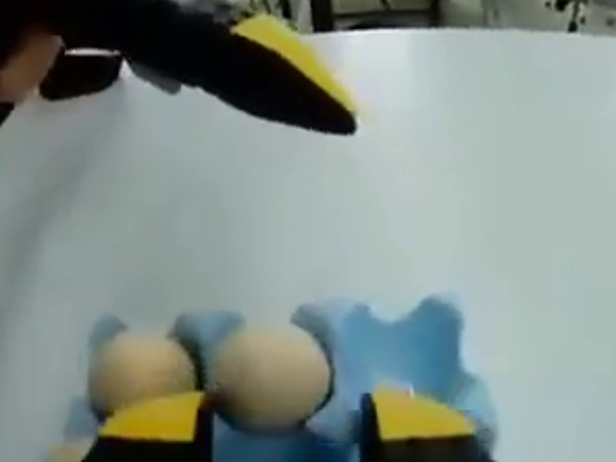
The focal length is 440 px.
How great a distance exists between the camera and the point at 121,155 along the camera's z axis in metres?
0.299

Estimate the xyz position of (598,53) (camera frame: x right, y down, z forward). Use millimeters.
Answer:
(331, -190, 382)

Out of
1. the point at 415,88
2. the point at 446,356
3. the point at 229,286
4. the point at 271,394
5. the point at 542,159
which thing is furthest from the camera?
the point at 415,88

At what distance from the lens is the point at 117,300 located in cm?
20.6

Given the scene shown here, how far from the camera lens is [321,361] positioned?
13.8 centimetres

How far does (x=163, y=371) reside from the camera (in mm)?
133

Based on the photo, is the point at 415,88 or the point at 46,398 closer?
the point at 46,398

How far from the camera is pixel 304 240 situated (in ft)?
0.750

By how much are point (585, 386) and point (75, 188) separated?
1.063 feet

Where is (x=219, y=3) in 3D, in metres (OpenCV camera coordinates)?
(-0.029, -0.074, 0.127)

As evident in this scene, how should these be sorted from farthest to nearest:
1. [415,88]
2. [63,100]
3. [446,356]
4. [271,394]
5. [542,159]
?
[63,100], [415,88], [542,159], [446,356], [271,394]

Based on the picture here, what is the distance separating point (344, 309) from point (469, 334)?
0.064 meters

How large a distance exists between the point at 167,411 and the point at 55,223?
0.207 meters

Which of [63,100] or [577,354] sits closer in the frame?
[577,354]

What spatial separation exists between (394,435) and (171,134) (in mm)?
286

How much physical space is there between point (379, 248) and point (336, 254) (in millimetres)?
23

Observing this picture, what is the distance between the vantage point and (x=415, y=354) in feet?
0.513

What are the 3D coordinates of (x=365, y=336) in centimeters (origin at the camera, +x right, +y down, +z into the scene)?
(2.1, 3.9, 15.9)

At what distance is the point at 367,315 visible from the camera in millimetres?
163

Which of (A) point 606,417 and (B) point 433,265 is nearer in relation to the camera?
(A) point 606,417

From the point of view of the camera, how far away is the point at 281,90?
12.5 cm

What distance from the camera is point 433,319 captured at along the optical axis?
16.0 cm

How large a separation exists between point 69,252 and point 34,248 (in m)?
0.031
